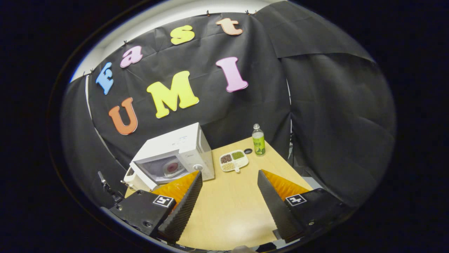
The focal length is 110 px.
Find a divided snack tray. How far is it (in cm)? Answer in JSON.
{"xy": [233, 161], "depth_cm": 59.8}
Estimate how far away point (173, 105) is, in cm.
72.5
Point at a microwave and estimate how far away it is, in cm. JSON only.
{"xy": [173, 155], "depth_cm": 43.8}
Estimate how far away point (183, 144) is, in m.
0.455
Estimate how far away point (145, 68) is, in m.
0.542
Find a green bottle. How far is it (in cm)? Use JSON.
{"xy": [257, 134], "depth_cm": 53.0}
